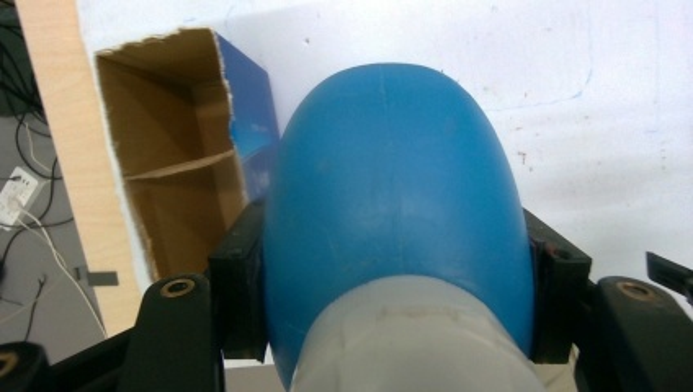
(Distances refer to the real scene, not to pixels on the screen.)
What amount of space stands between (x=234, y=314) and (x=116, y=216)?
50.7 cm

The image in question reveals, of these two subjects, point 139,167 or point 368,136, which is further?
point 139,167

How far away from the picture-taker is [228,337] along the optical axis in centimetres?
7.7

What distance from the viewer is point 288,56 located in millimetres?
429

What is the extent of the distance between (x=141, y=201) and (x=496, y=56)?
407 millimetres

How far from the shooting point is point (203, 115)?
0.43 metres

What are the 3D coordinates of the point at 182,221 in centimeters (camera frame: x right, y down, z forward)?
(-16.7, 2.5, 36.0)

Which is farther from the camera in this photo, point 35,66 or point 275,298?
point 35,66

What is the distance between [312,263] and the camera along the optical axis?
0.233 ft

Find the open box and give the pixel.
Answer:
(167, 175)

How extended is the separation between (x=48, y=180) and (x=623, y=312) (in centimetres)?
161.8

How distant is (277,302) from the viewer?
75mm

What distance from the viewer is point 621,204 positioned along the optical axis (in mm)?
433

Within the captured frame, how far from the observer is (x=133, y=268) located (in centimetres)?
50.1

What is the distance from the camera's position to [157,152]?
34.3 cm

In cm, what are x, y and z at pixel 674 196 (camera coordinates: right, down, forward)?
(39.9, 0.0, 42.9)

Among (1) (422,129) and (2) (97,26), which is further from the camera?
(2) (97,26)

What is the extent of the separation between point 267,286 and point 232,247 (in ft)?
0.04
